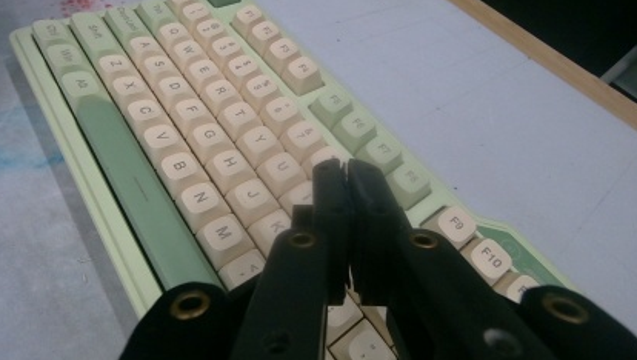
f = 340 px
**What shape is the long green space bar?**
a long, narrow rectangle

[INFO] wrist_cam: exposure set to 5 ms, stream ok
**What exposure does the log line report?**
5 ms

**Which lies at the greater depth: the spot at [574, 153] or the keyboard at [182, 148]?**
The spot at [574, 153]

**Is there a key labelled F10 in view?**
yes

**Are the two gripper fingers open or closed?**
closed, or nearly so

